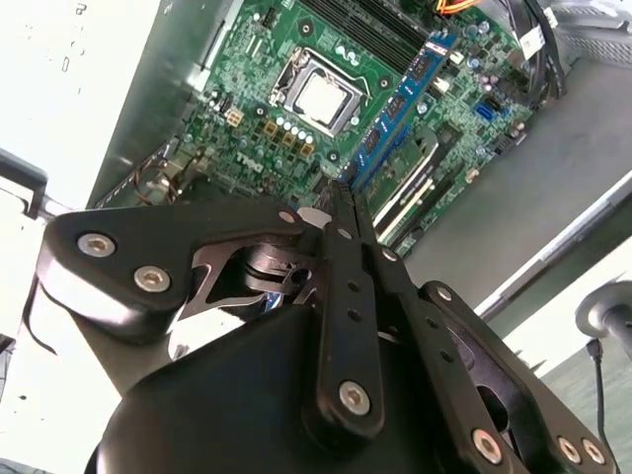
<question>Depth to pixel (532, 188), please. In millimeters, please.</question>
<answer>281mm</answer>
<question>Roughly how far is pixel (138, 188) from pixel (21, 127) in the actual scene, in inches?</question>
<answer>3.7in</answer>
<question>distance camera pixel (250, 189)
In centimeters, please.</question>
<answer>37.3cm</answer>
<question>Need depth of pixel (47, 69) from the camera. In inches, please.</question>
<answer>7.4in</answer>
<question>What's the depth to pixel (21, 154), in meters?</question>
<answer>0.211m</answer>
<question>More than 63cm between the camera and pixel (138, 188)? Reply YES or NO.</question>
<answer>NO</answer>
